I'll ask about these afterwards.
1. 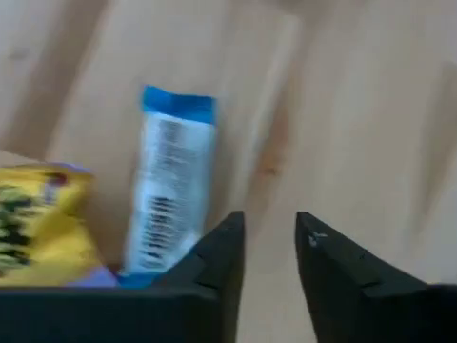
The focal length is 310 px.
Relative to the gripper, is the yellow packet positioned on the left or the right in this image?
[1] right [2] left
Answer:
[2]
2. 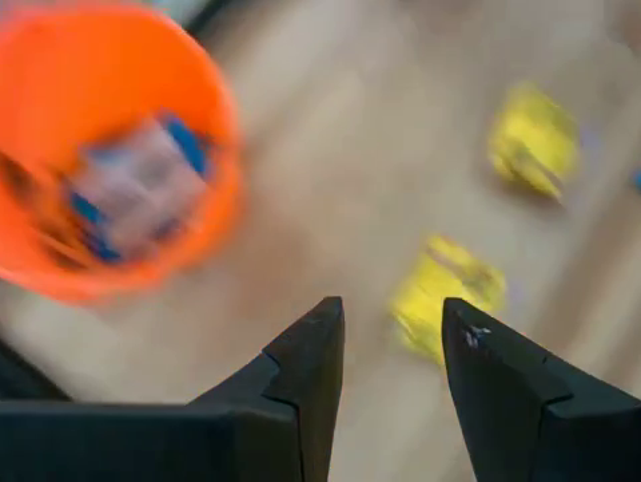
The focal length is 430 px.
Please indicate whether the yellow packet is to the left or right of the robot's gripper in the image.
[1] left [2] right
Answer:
[2]
